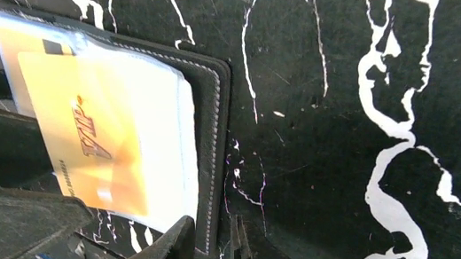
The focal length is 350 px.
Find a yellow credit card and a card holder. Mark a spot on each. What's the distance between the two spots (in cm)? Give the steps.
Yellow credit card: pixel (82, 106), depth ~ 16.7 cm
Card holder: pixel (207, 75), depth ~ 13.7 cm
Offset in the image plane ~ 6.3 cm
Depth offset = 16.7 - 13.7 = 3.0 cm
Total distance = sqrt(offset in the image plane**2 + depth offset**2) = sqrt(6.3**2 + 3.0**2) = 7.0 cm
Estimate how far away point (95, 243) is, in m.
0.281
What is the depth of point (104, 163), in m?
0.179
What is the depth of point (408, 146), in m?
0.109
